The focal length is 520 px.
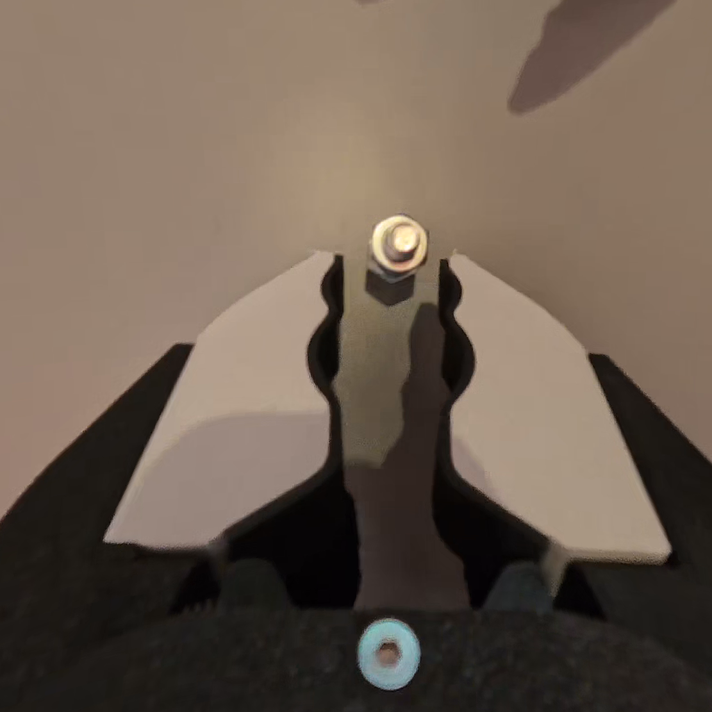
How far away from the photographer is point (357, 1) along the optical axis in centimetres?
16.9

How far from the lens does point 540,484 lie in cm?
7.1

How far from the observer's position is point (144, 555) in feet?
0.219

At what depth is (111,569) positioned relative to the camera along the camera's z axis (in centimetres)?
6.5

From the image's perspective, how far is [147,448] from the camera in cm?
7.8

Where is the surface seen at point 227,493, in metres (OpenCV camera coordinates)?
(-0.016, 0.017, 0.072)

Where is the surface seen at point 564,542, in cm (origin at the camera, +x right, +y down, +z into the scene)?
(2.6, 2.2, 6.5)

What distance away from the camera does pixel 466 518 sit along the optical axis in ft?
0.242

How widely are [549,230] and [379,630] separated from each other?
15.5 centimetres

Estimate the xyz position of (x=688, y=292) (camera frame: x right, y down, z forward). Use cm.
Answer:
(12.2, -2.4, 17.7)

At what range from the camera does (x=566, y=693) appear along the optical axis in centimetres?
5.0

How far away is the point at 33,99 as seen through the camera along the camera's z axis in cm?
16.9

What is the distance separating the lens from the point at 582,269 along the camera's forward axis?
176 mm
